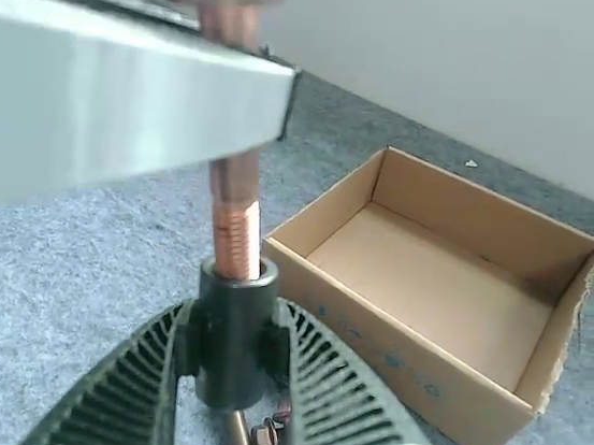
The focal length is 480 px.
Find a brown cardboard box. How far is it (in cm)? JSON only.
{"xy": [454, 286], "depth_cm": 33.1}
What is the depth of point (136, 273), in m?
0.32
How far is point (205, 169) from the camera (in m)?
0.41
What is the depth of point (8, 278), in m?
0.31
